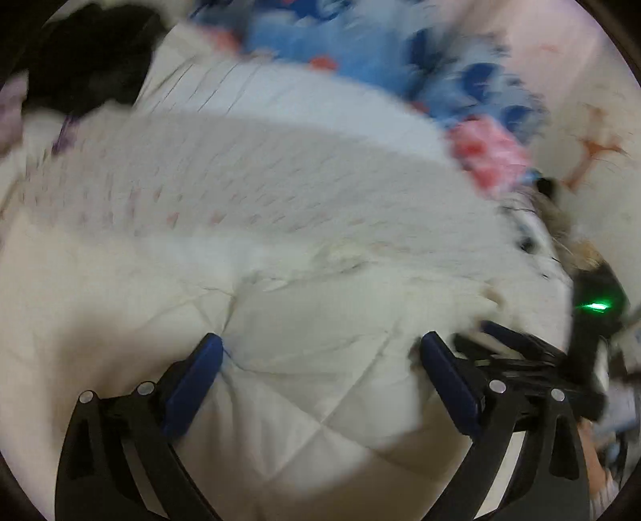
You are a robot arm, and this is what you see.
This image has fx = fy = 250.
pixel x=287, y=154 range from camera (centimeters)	32
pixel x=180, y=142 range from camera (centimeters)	27
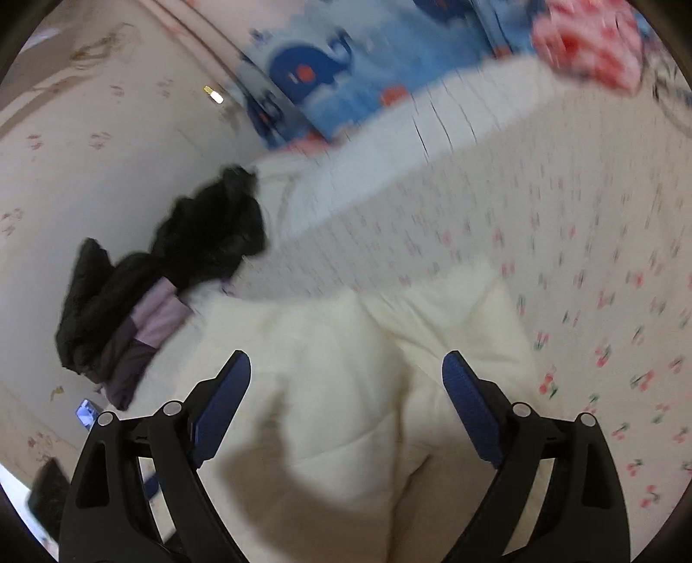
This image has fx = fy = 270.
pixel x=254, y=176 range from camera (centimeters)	74
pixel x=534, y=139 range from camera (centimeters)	27
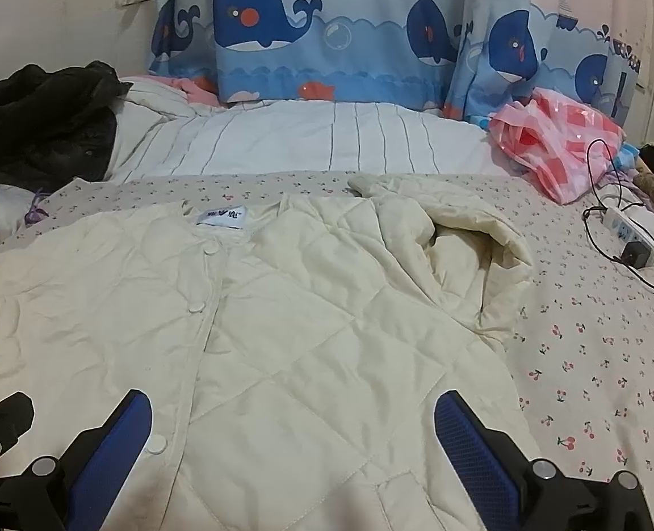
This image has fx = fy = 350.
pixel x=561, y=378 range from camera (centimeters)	28
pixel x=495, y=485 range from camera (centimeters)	6
